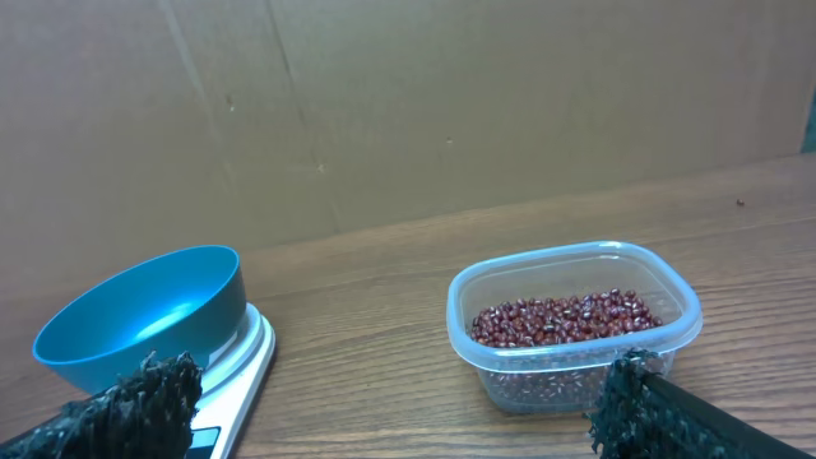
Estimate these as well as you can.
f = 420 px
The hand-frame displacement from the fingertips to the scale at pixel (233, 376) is 14.9 cm to the left, 19.5 cm down and 19.9 cm forward.
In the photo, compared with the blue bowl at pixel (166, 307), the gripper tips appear lower.
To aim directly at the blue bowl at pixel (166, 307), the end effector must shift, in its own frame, down.
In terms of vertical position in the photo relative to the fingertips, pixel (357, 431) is further down.
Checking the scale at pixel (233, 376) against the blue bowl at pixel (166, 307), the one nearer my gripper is the scale.
